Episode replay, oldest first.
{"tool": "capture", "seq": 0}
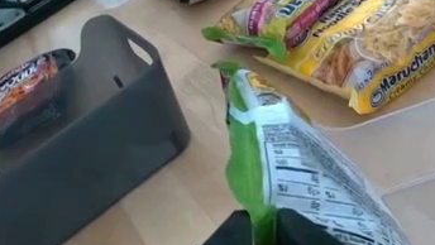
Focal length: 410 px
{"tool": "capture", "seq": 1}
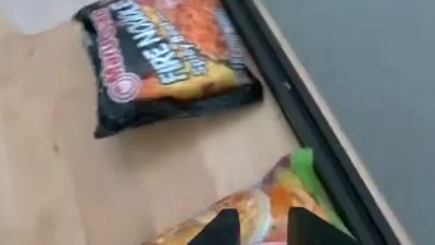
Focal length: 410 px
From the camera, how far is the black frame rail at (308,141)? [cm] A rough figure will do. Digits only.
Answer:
27
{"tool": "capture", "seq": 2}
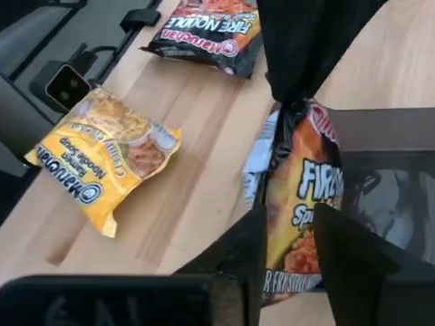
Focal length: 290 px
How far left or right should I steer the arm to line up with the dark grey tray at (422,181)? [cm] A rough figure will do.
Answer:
right by 13
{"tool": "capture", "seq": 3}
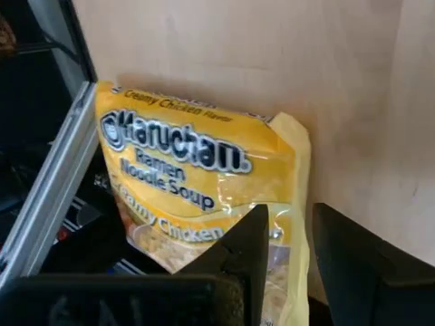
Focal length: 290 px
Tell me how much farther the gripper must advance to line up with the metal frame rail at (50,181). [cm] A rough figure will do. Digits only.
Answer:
8
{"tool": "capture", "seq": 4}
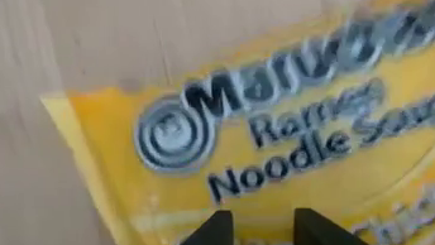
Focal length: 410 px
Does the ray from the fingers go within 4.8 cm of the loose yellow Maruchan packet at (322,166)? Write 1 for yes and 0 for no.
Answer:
1
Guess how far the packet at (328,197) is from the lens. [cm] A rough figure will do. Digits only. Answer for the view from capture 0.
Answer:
11
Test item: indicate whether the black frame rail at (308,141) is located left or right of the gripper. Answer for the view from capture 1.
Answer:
right
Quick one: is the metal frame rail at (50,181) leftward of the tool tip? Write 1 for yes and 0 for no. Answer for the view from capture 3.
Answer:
1
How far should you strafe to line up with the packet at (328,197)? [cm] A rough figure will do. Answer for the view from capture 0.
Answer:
right by 2
